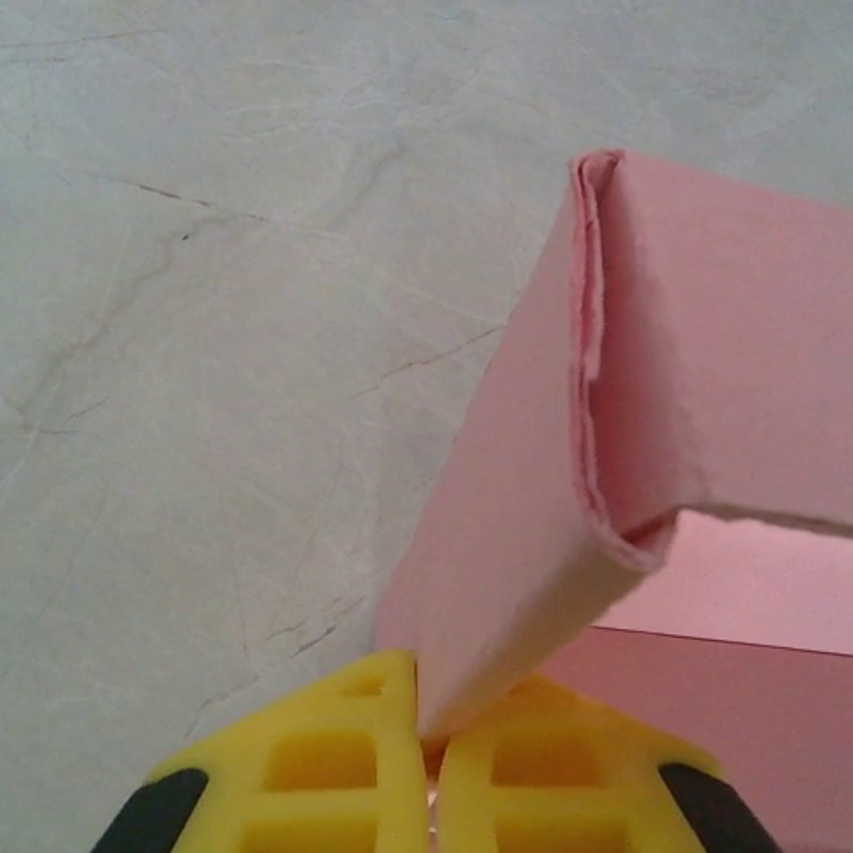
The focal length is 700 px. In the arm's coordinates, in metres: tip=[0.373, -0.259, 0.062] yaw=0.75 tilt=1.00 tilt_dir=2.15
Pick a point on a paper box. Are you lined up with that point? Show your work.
Paper box: at (756, 356)
Where the gripper would land if it went straight down: (429, 692)
Gap right in the image ≈ 0.007 m
Gap up in the image ≈ 0.012 m
Image right, in the arm's axes = (cos(yaw), sin(yaw)) = (cos(0.75), sin(0.75)) = (0.732, 0.682)
Image up, in the arm's axes = (-sin(yaw), cos(yaw)) = (-0.682, 0.732)
Move = gap right × image right + gap up × image up = 0.007 × (0.732, 0.682) + 0.012 × (-0.682, 0.732) = (-0.003, 0.014) m
Goal = tip + move = (0.373, -0.259) + (-0.003, 0.014) = (0.370, -0.245) m
Distance to move = √((-0.003)² + 0.014²) = 0.014 m
Lined up (within 0.02 m)? 0.014 < 0.02, so yes
